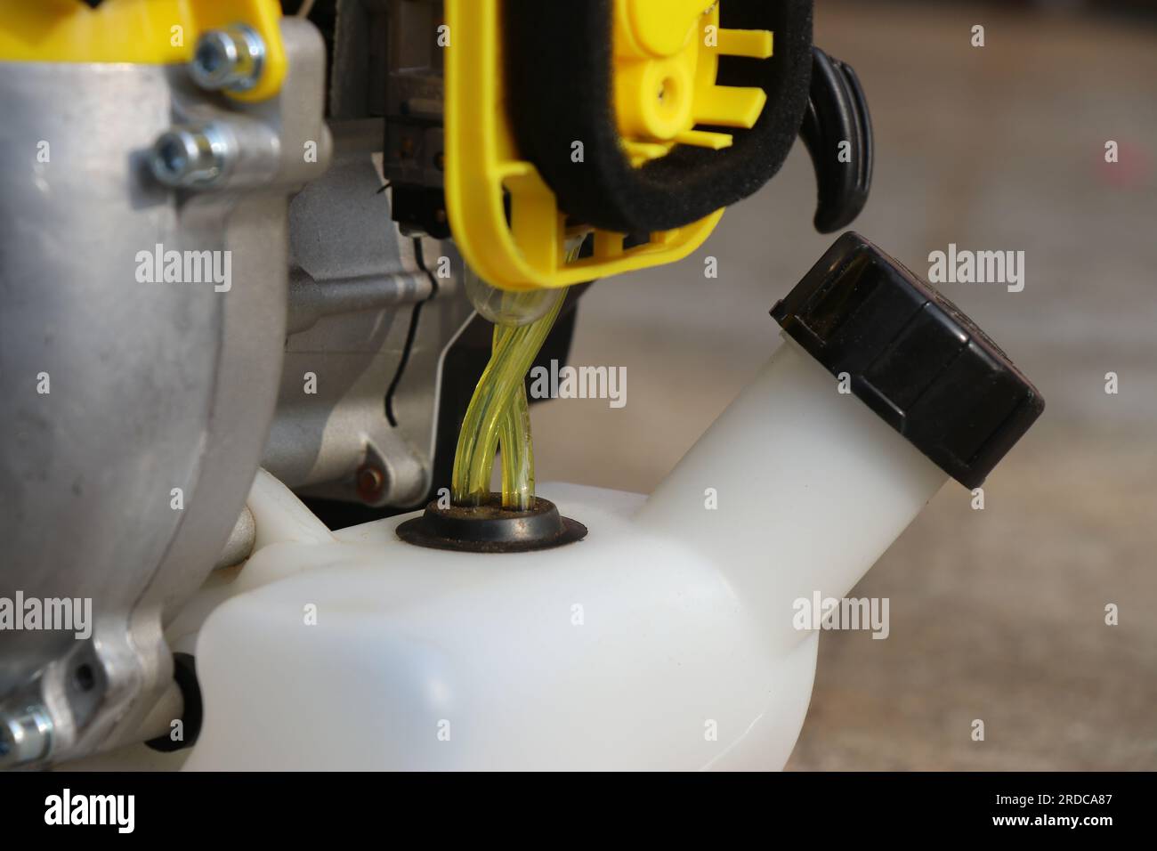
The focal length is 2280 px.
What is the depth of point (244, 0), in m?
0.287
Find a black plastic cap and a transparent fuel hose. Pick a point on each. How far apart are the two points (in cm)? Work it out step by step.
Black plastic cap: at (910, 358), depth ~ 33.2 cm
Transparent fuel hose: at (504, 396), depth ~ 34.3 cm
Gap across the image ~ 6.0 cm
Depth gap = 34.3 - 33.2 = 1.1 cm
Total distance = sqrt(gap across the image**2 + depth gap**2) = sqrt(6.0**2 + 1.1**2) = 6.1 cm
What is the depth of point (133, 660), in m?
0.309
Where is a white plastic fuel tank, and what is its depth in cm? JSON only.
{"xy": [568, 611], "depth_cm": 32.4}
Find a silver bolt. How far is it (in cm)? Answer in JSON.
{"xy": [190, 157], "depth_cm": 28.2}
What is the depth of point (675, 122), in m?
0.318
